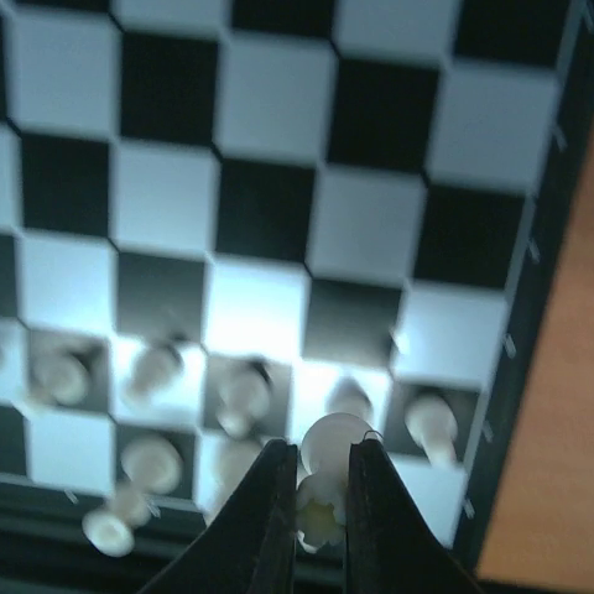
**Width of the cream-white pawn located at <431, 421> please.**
A gripper closing on the cream-white pawn located at <431, 421> needs an opening of about 1.5 centimetres.

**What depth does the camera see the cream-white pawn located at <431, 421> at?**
The depth of the cream-white pawn located at <431, 421> is 15.7 centimetres.

